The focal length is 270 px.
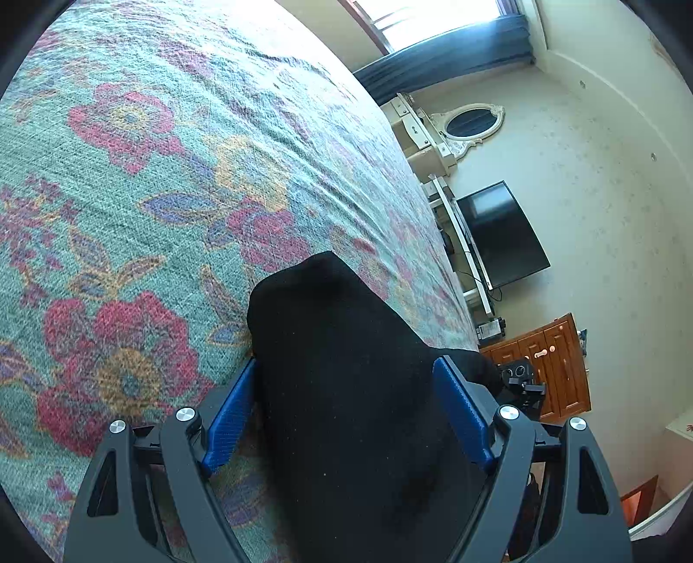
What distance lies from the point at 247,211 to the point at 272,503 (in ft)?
0.527

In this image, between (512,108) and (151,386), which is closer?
(151,386)

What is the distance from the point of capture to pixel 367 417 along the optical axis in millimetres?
124

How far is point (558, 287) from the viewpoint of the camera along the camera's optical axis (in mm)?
1605

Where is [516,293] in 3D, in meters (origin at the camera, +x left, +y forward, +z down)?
(-1.362, 1.804, 0.019)

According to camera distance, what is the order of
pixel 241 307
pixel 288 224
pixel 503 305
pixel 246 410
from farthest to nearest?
pixel 503 305, pixel 288 224, pixel 241 307, pixel 246 410

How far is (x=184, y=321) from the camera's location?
0.306 feet

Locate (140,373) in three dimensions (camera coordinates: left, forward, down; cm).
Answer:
(7.3, 6.9, 2.9)

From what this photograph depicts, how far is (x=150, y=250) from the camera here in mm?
87

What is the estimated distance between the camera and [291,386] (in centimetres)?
11.3

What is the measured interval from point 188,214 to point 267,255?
2.19 inches

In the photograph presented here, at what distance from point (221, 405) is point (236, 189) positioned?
125 mm

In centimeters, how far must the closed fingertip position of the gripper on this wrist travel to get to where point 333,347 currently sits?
1.0

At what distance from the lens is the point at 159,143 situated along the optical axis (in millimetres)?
100

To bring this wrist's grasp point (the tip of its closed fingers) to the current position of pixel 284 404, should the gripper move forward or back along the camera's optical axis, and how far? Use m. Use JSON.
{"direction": "back", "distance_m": 0.023}

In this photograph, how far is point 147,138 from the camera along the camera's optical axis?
0.307 feet

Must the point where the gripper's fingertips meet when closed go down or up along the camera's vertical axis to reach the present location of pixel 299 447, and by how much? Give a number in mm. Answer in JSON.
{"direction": "down", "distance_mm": 34}

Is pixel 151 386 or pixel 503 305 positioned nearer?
pixel 151 386

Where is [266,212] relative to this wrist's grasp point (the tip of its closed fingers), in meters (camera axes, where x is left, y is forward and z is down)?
(0.053, 0.035, -0.087)

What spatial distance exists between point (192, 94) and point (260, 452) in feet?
0.768

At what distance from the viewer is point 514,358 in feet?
4.430

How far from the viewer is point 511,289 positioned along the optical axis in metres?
1.833

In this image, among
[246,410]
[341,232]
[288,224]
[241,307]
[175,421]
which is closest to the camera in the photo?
[175,421]

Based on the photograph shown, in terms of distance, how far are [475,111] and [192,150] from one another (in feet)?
11.292

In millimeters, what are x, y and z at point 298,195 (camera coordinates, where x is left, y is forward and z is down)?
(40, 207, -79)

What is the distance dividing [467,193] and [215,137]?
2.574 metres

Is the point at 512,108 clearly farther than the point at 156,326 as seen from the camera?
Yes
